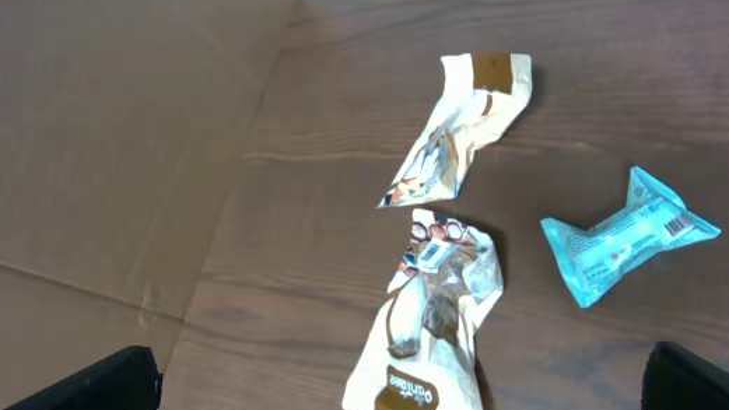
[request] What is the depth value of the spot at (185, 235)?
[reply] around 63.1 cm
[request] Give me the range from the camera to the spot at (114, 154).
[reply] around 54.5 cm
[request] What's the distance from my viewpoint to the spot at (203, 182)?
[reply] around 65.5 cm
[request] How much distance separates the camera from the spot at (62, 77)?
[reply] around 49.5 cm
[request] At what distance from the camera does the spot at (114, 49) appear?
[reply] around 54.5 cm
